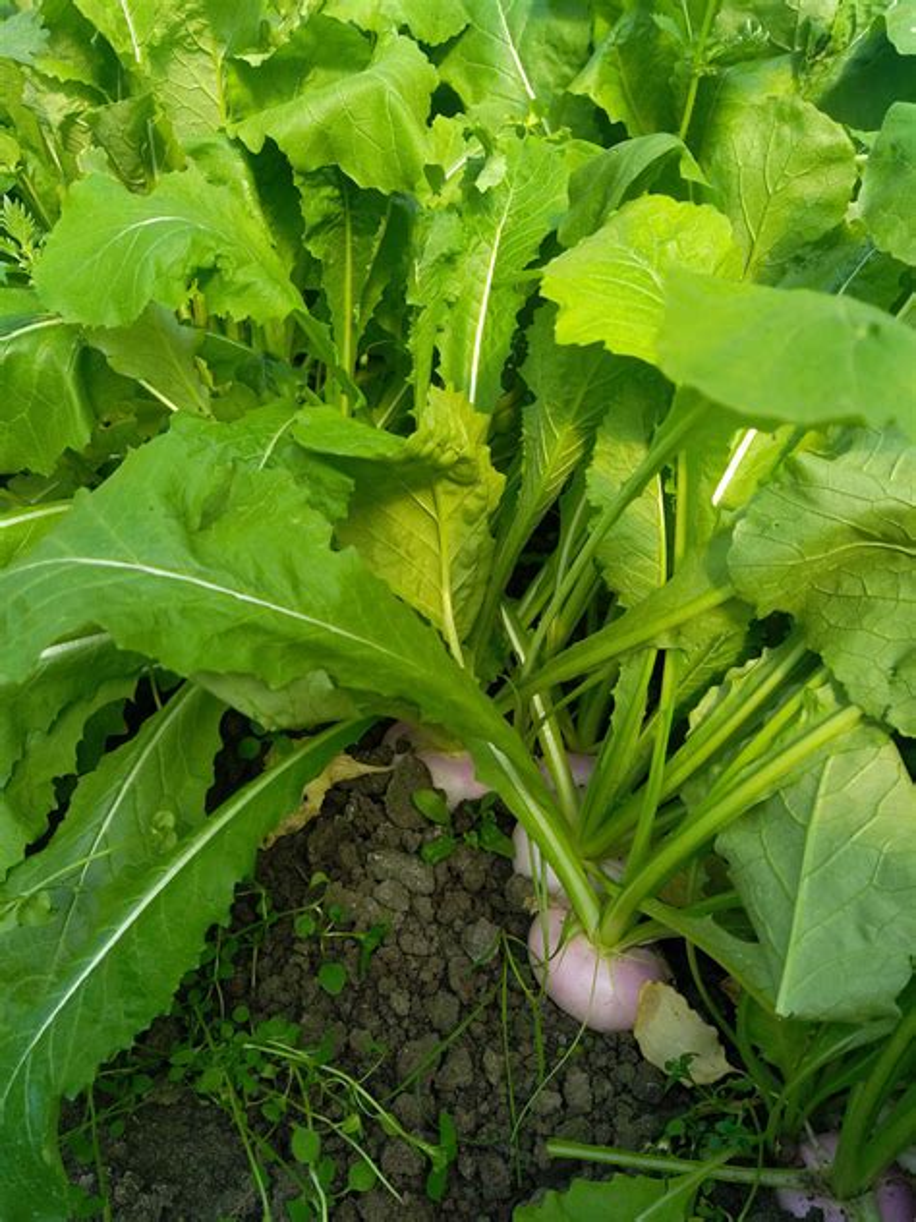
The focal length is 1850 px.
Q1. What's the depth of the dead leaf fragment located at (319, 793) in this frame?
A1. 95.0 centimeters.

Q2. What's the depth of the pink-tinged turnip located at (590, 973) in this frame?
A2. 87.8 centimeters.

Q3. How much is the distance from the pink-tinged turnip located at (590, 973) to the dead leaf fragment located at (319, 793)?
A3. 17.1 centimeters.

